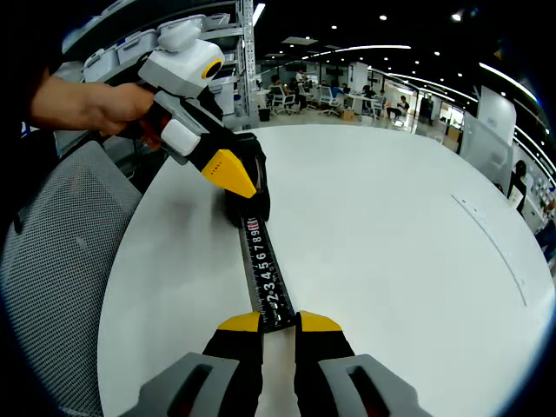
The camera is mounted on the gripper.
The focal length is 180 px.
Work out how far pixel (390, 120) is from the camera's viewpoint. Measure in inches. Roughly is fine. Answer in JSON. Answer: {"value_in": 146}
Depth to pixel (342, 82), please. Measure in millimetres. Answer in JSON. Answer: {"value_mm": 4173}
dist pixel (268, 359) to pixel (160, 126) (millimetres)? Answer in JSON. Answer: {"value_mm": 205}
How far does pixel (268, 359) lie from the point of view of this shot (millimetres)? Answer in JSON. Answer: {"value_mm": 103}
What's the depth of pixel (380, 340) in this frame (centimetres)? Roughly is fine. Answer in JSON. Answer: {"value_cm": 11}
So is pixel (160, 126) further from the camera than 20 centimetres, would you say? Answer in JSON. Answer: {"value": false}
